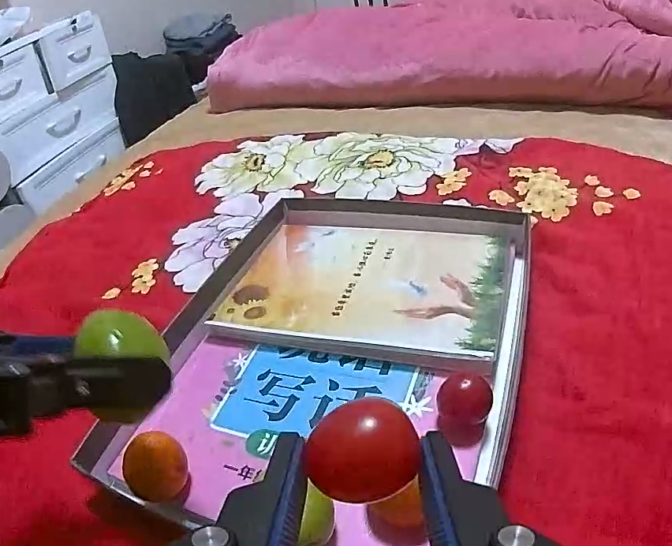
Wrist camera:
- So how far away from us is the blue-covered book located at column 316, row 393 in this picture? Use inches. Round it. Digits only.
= 11
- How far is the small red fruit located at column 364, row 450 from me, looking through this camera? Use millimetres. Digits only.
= 107
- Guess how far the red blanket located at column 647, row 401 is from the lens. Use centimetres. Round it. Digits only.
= 23
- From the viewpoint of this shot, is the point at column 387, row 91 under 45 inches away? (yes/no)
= Yes
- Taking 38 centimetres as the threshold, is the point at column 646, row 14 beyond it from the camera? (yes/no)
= Yes
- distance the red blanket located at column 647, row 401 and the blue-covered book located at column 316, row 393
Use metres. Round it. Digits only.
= 0.20
